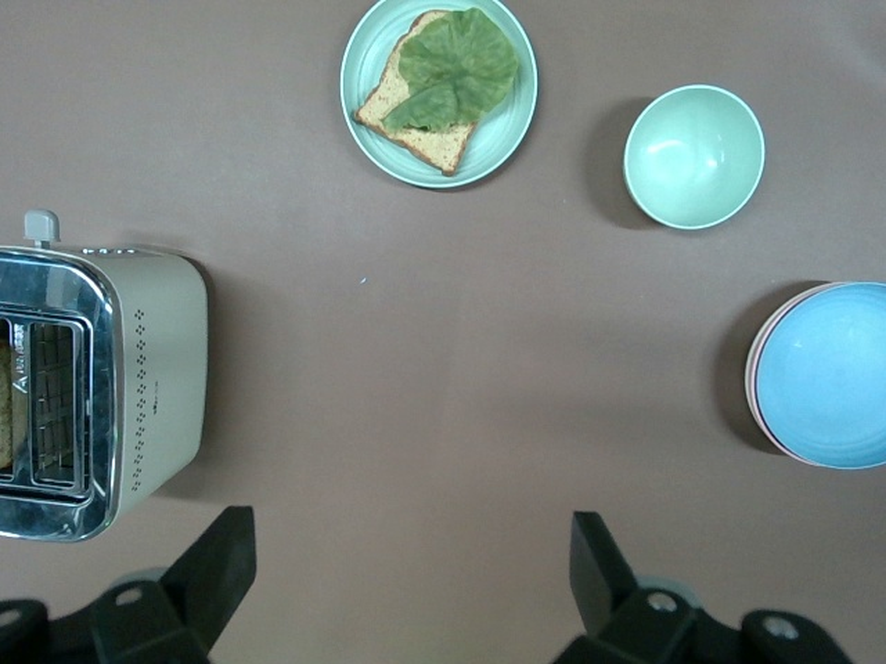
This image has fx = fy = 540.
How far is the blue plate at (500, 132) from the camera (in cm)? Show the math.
Physical span ≈ 19.9 cm
Opposite edges: (341, 94), (536, 94)
Span in the image = 536 - 341 = 195 px
Depth = focal length * physical span / span in the image = 540 * 19.9 / 195 = 55.1 cm
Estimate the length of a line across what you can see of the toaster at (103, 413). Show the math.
Physical span ≈ 24.9 cm
Opposite edges: (103, 248), (103, 530)
Span in the image = 530 - 248 = 282 px
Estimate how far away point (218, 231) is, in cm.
58.9
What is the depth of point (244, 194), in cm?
58.2
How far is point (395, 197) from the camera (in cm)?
57.9
